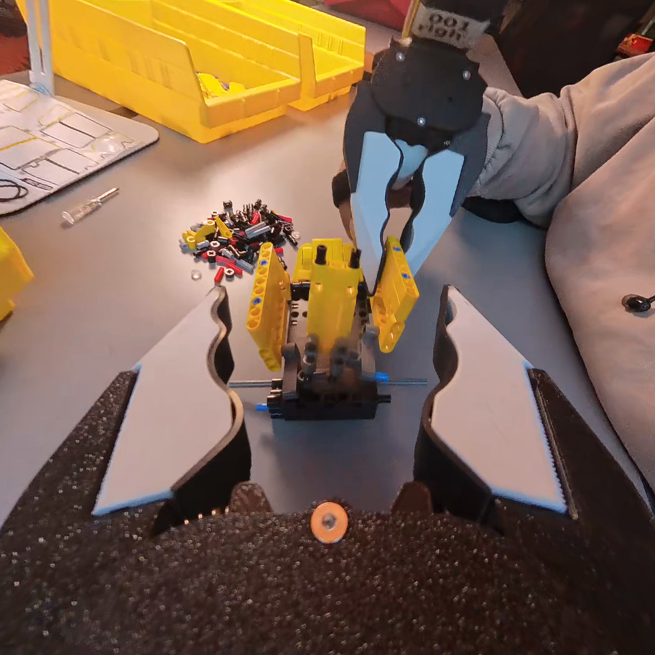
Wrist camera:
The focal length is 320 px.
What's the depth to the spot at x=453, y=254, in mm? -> ~353 millimetres
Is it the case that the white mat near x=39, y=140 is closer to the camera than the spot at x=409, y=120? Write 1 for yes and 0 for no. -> 0
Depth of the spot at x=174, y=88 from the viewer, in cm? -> ~36 centimetres
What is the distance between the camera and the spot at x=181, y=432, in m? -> ~0.07 metres
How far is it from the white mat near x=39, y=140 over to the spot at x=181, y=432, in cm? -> ~41 centimetres
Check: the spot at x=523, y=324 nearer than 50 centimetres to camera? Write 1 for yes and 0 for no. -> 1
